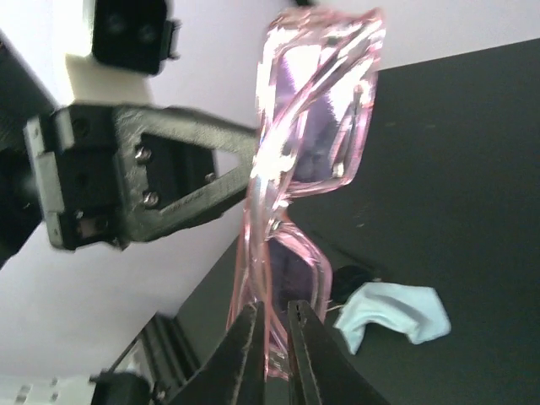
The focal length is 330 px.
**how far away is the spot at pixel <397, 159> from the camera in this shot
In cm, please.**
From where the picture was taken, the spot at pixel <397, 159> is about 53.6 cm away.

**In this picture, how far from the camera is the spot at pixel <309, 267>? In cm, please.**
The camera sees the spot at pixel <309, 267> at a depth of 12.5 cm.

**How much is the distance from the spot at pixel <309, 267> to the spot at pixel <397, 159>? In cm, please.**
Going straight from the spot at pixel <309, 267> to the spot at pixel <397, 159> covers 46.6 cm.

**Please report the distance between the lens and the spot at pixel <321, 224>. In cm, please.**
The spot at pixel <321, 224> has a depth from the camera of 55.6 cm.

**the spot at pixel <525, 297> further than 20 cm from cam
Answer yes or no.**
Yes

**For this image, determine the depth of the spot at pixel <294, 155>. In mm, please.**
The z-distance from the camera to the spot at pixel <294, 155> is 114 mm.

